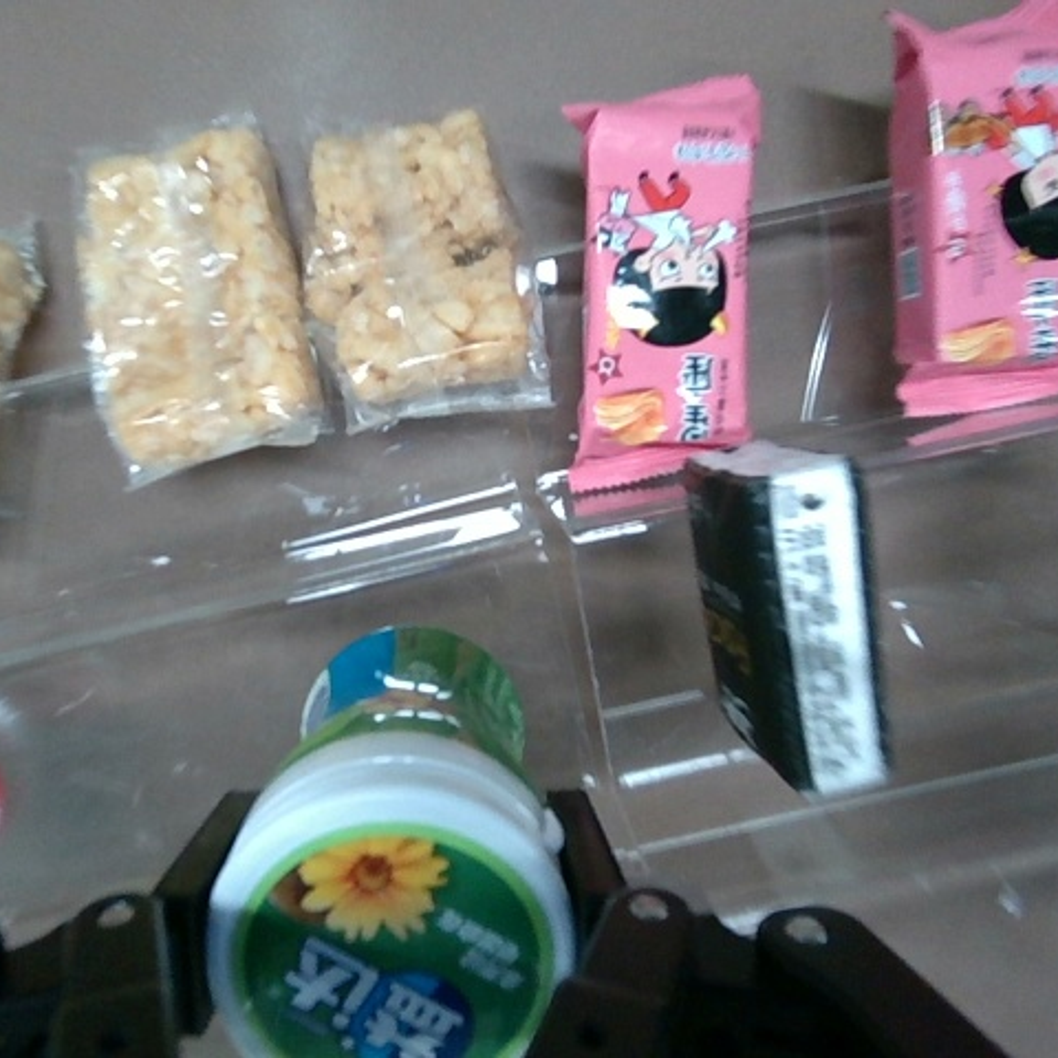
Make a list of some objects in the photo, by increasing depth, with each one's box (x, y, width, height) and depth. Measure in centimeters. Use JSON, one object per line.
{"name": "black small box", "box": [688, 441, 202, 353], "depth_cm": 18.0}
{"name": "pink snack packet", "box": [564, 75, 196, 419], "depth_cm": 24.3}
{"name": "wrapped puffed rice snack", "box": [306, 110, 245, 322], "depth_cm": 26.0}
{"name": "wrapped puffed rice snack", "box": [77, 123, 247, 362], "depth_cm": 26.8}

